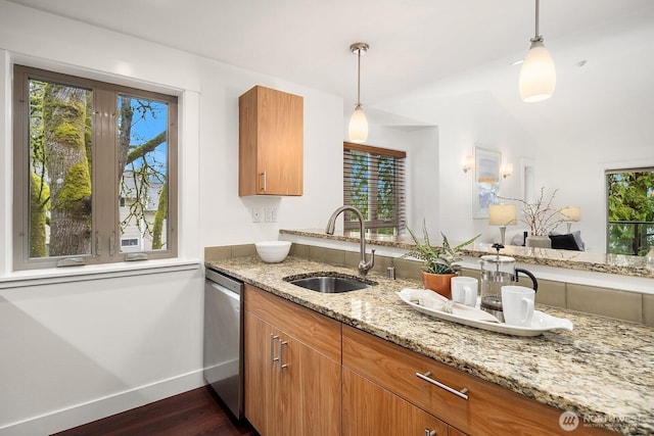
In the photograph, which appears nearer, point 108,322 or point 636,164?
point 108,322

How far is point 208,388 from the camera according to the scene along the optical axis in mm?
2336

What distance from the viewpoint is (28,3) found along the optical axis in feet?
5.82

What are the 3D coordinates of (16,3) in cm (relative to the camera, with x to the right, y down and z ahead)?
(-167, -115, 177)

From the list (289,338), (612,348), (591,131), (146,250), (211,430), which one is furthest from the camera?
(591,131)

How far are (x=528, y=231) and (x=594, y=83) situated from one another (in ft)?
8.39

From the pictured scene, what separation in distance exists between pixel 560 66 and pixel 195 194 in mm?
4716

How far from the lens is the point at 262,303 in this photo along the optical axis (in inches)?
67.0

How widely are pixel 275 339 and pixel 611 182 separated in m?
6.51

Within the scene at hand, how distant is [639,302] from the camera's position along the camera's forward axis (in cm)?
105

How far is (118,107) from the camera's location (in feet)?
7.20

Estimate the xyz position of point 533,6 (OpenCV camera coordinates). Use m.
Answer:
(1.16, -1.18, 1.84)

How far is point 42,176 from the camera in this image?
1.95 meters

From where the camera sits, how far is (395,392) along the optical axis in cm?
99

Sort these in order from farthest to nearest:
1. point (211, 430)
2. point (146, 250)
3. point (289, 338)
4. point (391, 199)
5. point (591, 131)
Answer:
point (591, 131) > point (391, 199) > point (146, 250) > point (211, 430) > point (289, 338)

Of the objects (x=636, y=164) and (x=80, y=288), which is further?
(x=636, y=164)

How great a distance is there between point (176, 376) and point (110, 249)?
3.17ft

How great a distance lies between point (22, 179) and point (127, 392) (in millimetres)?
1421

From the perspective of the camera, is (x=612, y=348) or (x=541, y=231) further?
(x=541, y=231)

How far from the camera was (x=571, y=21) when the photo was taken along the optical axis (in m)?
2.04

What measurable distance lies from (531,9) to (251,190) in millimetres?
2050

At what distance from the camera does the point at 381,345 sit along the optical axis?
3.41 ft

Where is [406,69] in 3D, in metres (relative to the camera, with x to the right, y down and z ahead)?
(0.64, -1.20, 2.68)
